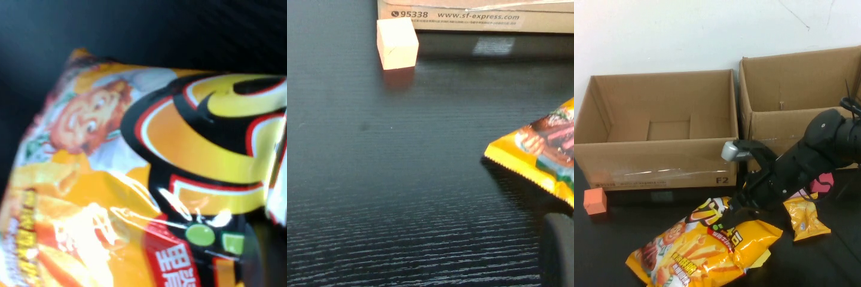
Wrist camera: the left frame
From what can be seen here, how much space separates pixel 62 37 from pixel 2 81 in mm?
82

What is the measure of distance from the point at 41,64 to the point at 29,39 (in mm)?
26

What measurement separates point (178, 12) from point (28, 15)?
0.467 ft

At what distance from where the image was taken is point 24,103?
0.31 m

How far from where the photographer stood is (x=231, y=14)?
8.08 inches

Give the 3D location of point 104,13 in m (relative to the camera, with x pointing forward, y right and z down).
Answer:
(0.256, -0.027, -0.090)

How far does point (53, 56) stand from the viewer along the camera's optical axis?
0.28m

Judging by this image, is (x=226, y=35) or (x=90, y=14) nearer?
(x=226, y=35)

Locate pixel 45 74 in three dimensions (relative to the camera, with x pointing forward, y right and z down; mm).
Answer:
(292, -79, -55)

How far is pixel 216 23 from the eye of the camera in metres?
0.21

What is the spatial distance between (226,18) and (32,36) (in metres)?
0.17

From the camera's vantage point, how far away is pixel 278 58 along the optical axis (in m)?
0.19

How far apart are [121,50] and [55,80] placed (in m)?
0.07

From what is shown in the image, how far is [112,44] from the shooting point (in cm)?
25.2

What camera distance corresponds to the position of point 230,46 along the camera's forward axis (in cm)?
20.5

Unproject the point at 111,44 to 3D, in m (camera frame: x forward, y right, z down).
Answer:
(0.253, -0.023, -0.069)

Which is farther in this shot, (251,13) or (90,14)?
(90,14)

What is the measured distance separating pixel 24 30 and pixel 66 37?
0.168 ft

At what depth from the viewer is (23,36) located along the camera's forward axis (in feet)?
1.01

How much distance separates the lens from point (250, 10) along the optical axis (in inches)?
7.86
